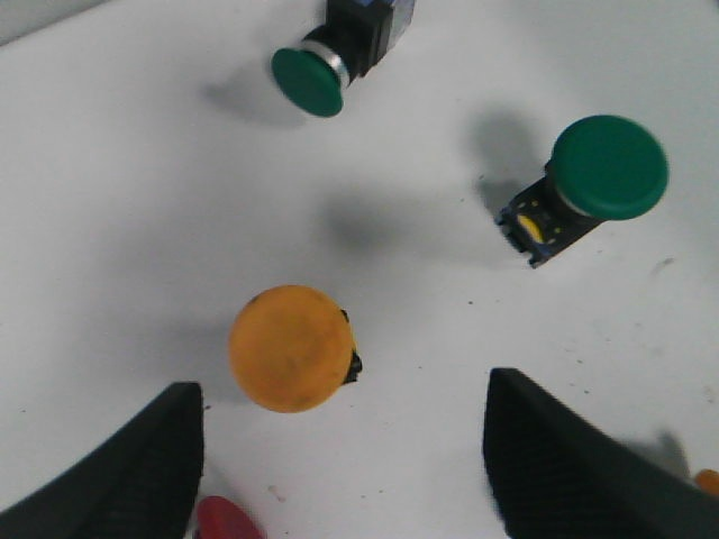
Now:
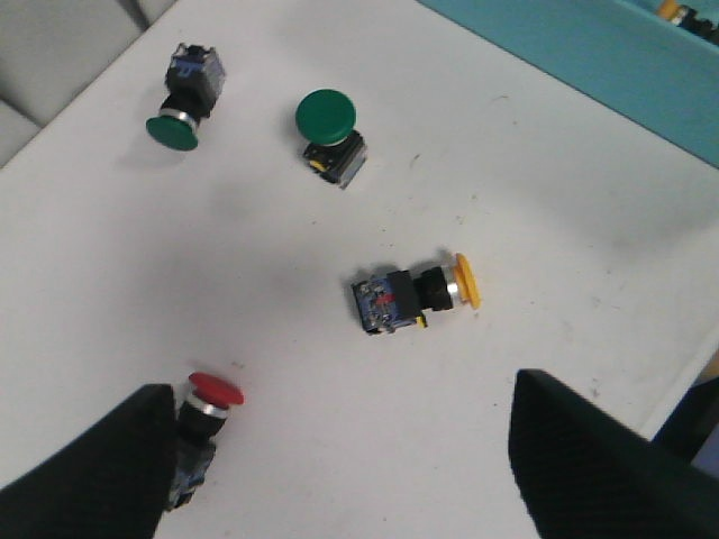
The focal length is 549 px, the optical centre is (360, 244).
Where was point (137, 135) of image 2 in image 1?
[248, 62]
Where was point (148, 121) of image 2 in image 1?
[279, 52]
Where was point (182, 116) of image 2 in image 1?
[335, 62]
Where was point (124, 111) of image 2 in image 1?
[240, 19]
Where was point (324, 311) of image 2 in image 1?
[443, 460]
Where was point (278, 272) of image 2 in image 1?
[390, 363]
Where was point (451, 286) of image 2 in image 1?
hidden
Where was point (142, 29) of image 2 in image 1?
out of view
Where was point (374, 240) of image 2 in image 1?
[560, 373]
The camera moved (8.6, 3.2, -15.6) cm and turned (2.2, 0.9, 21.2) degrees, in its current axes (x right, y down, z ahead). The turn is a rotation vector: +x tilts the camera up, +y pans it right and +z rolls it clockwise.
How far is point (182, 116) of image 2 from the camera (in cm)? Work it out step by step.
Same point in image 1: (335, 62)
Lens distortion: small
With the camera's turn undone = (335, 62) rotated by (-2.2, -0.9, -21.2) degrees = (267, 107)
Parallax in x = 267 - 182 = 85 px
Pixels from centre = 267 - 360 = -93 px
Depth = (focal length * move right - pixels from centre * move ahead) / parallax = (549 * 8.6 - (-93) * (-15.6)) / 85 = (4721.4 - 1450.8) / 85 = 3270.6 / 85 = 38.5 cm
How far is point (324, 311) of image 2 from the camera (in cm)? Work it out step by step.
Same point in image 1: (443, 460)
Lens distortion: small
With the camera's turn undone = (443, 460) rotated by (-2.2, -0.9, -21.2) degrees = (513, 440)
Parallax in x = 513 - 324 = 189 px
Pixels from centre = 513 - 360 = 153 px
Depth = (focal length * move right - pixels from centre * move ahead) / parallax = (549 * 8.6 - 153 * (-15.6)) / 189 = (4721.4 - (-2386.8)) / 189 = 7108.2 / 189 = 37.6 cm
